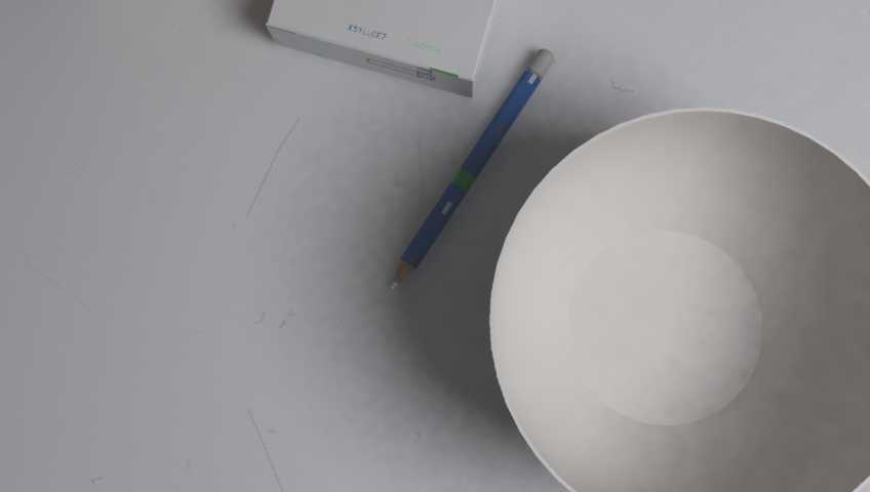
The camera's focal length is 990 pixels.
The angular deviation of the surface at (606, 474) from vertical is 30°.
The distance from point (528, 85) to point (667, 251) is 8.1 centimetres.
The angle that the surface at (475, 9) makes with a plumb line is 90°.
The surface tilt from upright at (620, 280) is 90°.
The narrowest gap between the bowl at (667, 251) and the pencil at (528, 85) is 4.0 centimetres.
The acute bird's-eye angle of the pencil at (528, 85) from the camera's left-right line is 57°.
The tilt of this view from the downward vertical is 6°.
